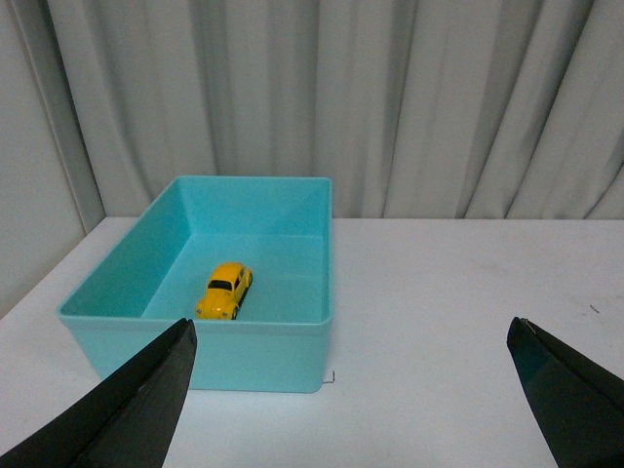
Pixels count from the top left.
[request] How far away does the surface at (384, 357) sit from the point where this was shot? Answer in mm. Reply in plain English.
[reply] The surface at (384, 357) appears at a camera distance of 428 millimeters.
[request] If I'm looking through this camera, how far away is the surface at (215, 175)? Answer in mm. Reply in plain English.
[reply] The distance between the lens and the surface at (215, 175) is 617 millimeters.
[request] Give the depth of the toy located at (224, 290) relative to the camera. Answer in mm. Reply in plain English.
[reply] The camera sees the toy located at (224, 290) at a depth of 446 millimeters.
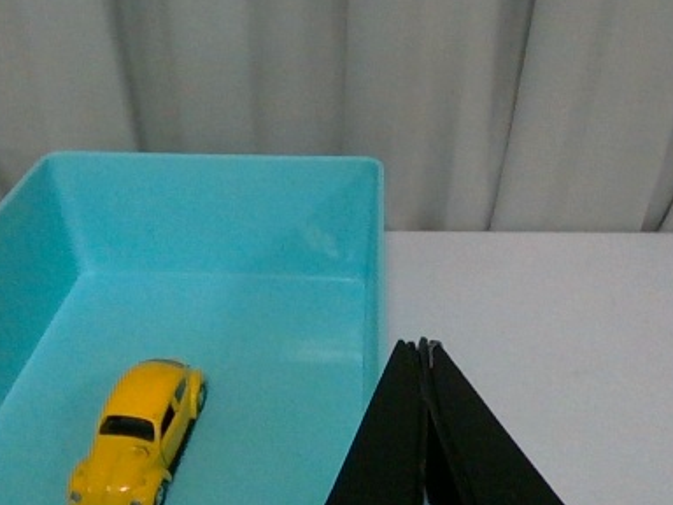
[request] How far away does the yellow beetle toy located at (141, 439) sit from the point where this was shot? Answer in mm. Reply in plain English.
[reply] The yellow beetle toy located at (141, 439) appears at a camera distance of 374 millimeters.
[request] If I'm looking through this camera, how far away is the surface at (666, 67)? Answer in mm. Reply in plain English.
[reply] The distance between the lens and the surface at (666, 67) is 493 millimeters.
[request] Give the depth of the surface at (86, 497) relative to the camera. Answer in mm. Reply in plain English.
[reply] The camera sees the surface at (86, 497) at a depth of 359 millimeters.
